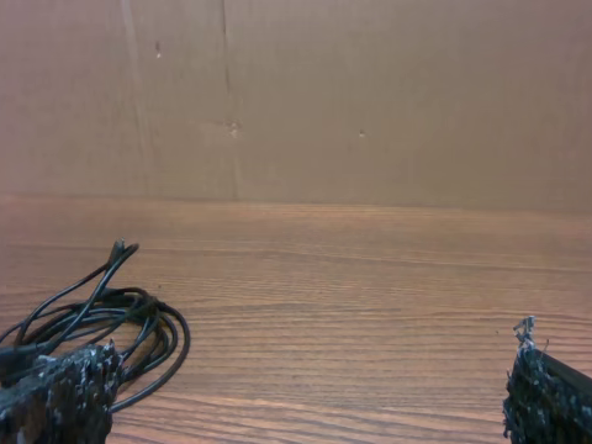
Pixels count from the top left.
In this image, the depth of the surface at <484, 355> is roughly 0.333 m.
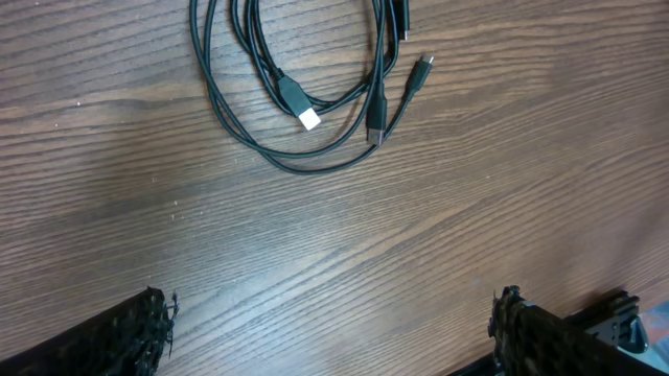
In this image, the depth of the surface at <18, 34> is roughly 0.199 m.
